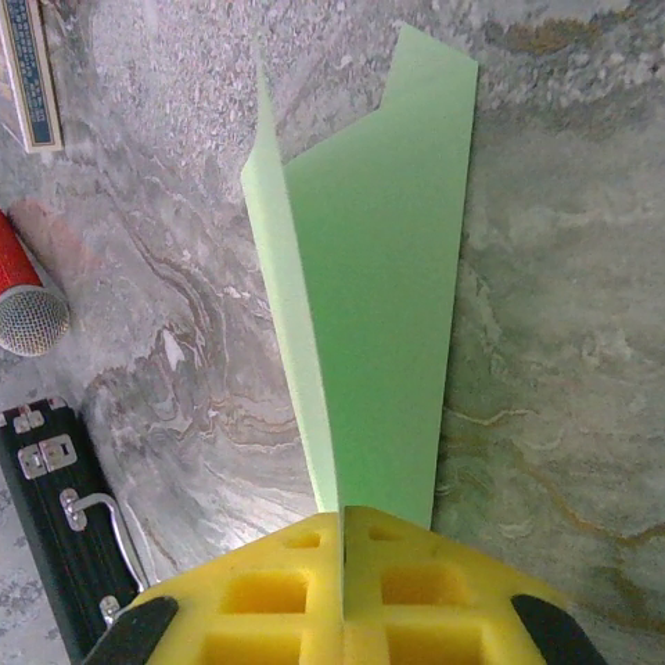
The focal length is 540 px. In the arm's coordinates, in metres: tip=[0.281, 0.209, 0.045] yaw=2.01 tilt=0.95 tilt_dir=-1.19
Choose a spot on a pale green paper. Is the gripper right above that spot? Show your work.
Pale green paper: at (356, 225)
Spot straight below the gripper: (463, 472)
Gap right in the picture ≈ -0.026 m
Gap up in the picture ≈ 0.048 m
Picture right, in the arm's axes = (cos(yaw), sin(yaw)) = (cos(2.01), sin(2.01)) = (-0.425, 0.905)
Picture up, in the arm's axes = (-sin(yaw), cos(yaw)) = (-0.905, -0.425)
Move = gap right * picture right + gap up * picture up = -0.026 * (-0.425, 0.905) + 0.048 * (-0.905, -0.425) = (-0.032, -0.044) m
Goal = tip + move = (0.281, 0.209) + (-0.032, -0.044) = (0.249, 0.165) m
Distance to move = sqrt((-0.032)^2 + (-0.044)^2) = 0.054 m
Lined up (within 0.02 m)? 0.054 >= 0.02, so no
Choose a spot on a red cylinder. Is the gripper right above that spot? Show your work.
Red cylinder: at (2, 262)
Spot straight below the gripper: (463, 472)
Gap right in the picture ≈ -0.433 m
Gap up in the picture ≈ -0.036 m (measured in the arm's xy plane; from this camera angle, the point appears above the landing spot)
Picture right, in the arm's axes = (cos(yaw), sin(yaw)) = (cos(2.01), sin(2.01)) = (-0.425, 0.905)
Picture up, in the arm's axes = (-sin(yaw), cos(yaw)) = (-0.905, -0.425)
Move = gap right * picture right + gap up * picture up = -0.433 * (-0.425, 0.905) + (-0.036) * (-0.905, -0.425) = (0.217, -0.377) m
Goal = tip + move = (0.281, 0.209) + (0.217, -0.377) = (0.498, -0.168) m
Distance to move = sqrt(0.217^2 + (-0.377)^2) = 0.435 m
Lined up (within 0.02 m)? 0.435 >= 0.02, so no
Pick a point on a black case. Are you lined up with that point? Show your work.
Black case: at (82, 547)
Spot straight below the gripper: (463, 472)
Gap right in the picture ≈ -0.350 m
Gap up in the picture ≈ -0.263 m
Picture right, in the arm's axes = (cos(yaw), sin(yaw)) = (cos(2.01), sin(2.01)) = (-0.425, 0.905)
Picture up, in the arm's axes = (-sin(yaw), cos(yaw)) = (-0.905, -0.425)
Move = gap right * picture right + gap up * picture up = -0.350 * (-0.425, 0.905) + (-0.263) * (-0.905, -0.425) = (0.387, -0.205) m
Goal = tip + move = (0.281, 0.209) + (0.387, -0.205) = (0.668, 0.004) m
Distance to move = sqrt(0.387^2 + (-0.205)^2) = 0.438 m
Lined up (within 0.02 m)? 0.438 >= 0.02, so no
